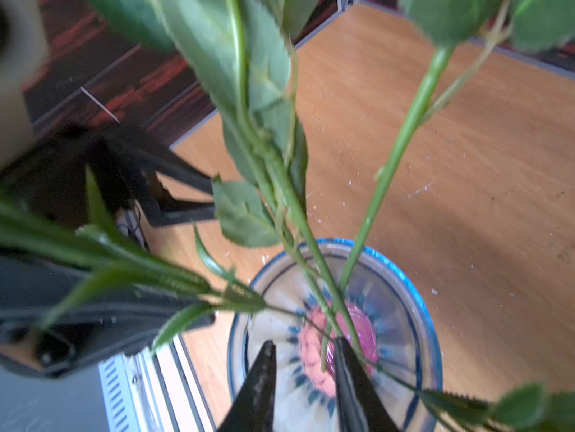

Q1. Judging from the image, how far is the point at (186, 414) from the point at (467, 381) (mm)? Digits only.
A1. 344

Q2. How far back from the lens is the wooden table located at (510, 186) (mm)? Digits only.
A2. 320

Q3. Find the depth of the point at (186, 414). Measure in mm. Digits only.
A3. 326

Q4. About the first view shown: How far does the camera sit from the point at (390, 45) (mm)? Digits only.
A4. 502

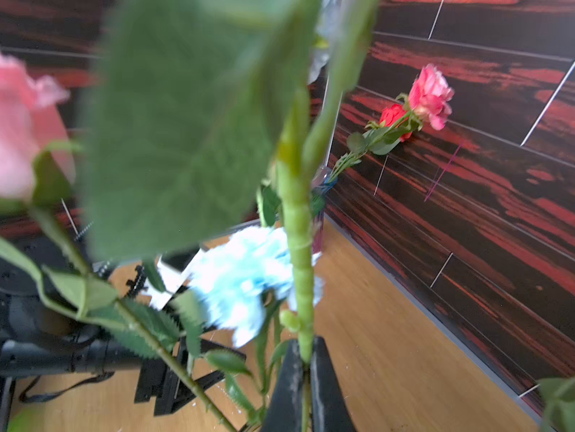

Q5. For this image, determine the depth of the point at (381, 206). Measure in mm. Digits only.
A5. 633

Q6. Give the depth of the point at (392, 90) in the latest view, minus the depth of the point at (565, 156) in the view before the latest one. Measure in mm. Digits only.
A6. 228

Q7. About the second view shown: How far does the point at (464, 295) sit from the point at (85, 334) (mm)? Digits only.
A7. 625

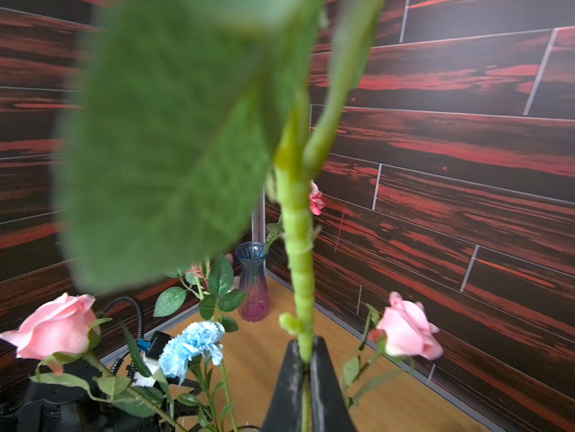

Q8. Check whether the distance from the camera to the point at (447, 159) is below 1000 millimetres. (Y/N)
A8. Y

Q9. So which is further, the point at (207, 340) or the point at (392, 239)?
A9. point at (392, 239)

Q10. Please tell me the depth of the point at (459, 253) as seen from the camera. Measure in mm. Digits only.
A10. 498

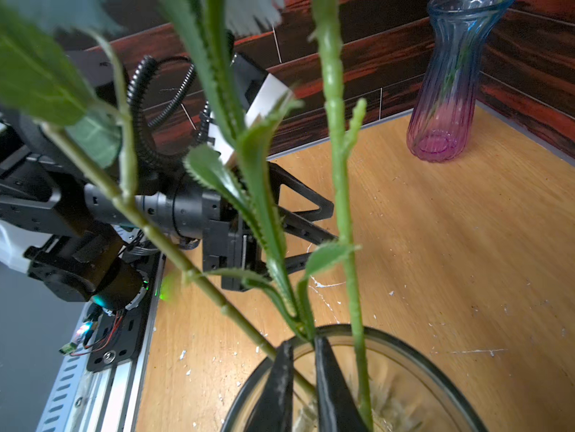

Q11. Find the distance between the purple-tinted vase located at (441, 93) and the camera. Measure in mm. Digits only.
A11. 375

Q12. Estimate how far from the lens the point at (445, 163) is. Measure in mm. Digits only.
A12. 436

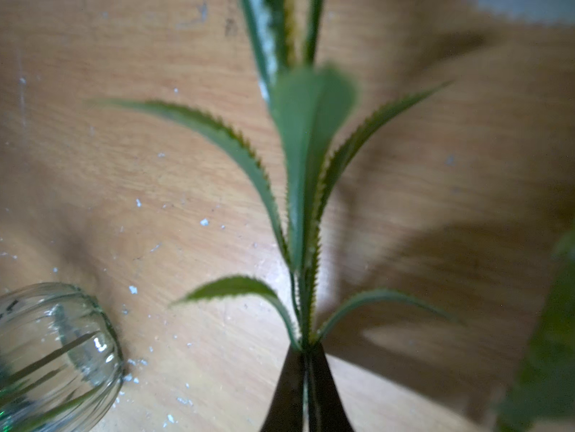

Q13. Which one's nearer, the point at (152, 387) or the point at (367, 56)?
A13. point at (367, 56)

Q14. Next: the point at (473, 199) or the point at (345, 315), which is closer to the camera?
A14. point at (473, 199)

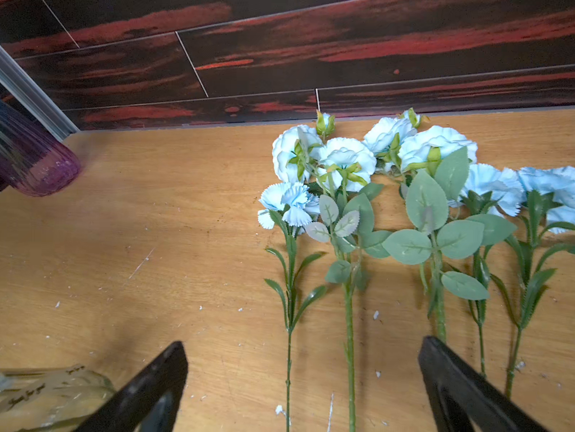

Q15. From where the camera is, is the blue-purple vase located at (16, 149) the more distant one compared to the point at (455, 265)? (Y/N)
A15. Y

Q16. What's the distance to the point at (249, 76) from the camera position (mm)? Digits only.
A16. 442

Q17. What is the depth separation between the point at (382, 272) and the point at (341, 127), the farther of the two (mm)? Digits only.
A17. 161

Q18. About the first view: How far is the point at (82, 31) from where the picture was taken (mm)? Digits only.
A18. 433

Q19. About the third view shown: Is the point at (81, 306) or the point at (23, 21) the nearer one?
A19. point at (81, 306)

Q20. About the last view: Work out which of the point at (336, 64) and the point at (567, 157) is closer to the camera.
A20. point at (567, 157)

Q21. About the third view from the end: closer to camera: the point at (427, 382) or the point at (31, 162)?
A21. point at (427, 382)

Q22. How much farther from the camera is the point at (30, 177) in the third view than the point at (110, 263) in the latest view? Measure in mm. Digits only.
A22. 164

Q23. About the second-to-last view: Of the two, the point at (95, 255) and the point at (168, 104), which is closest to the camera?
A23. point at (168, 104)

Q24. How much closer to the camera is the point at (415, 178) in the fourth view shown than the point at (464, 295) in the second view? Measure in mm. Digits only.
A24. 70

